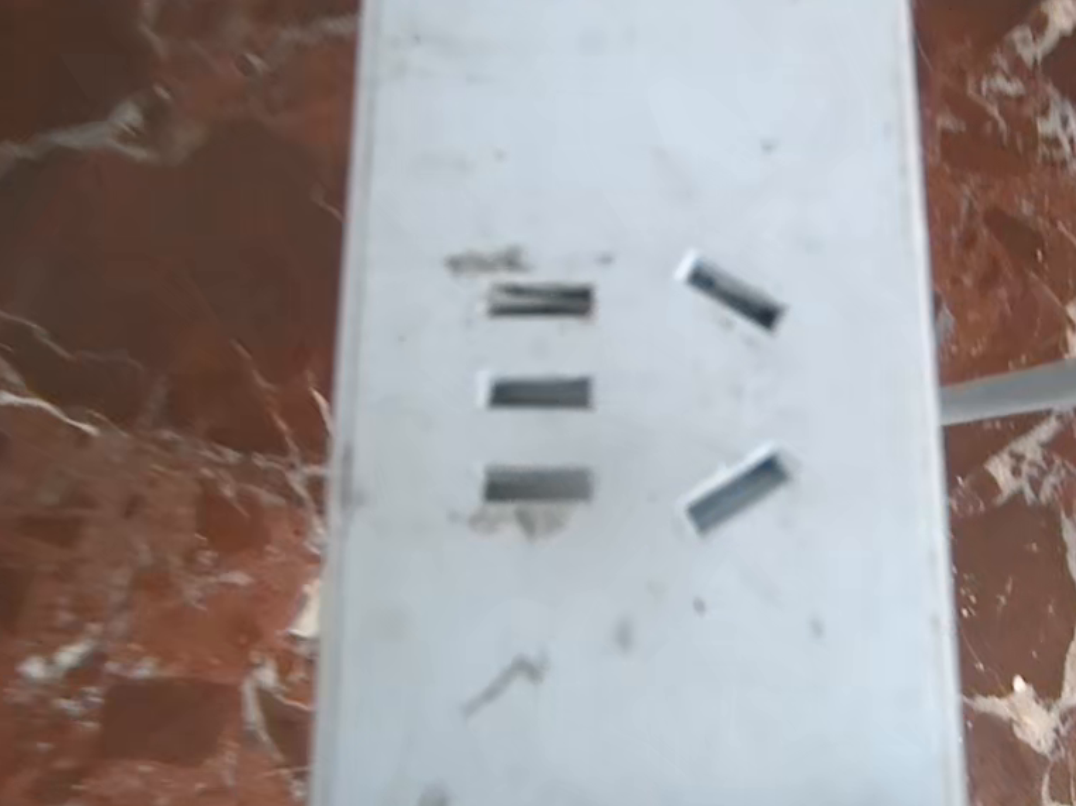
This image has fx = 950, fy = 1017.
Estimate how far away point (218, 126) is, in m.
0.297
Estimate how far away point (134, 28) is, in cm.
29.9
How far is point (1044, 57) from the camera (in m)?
0.419
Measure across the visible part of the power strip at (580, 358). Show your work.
Physical span ≈ 4.3 cm
Edge pixels: (339, 358), (932, 358)
Apparent span = 932 - 339 = 593 px
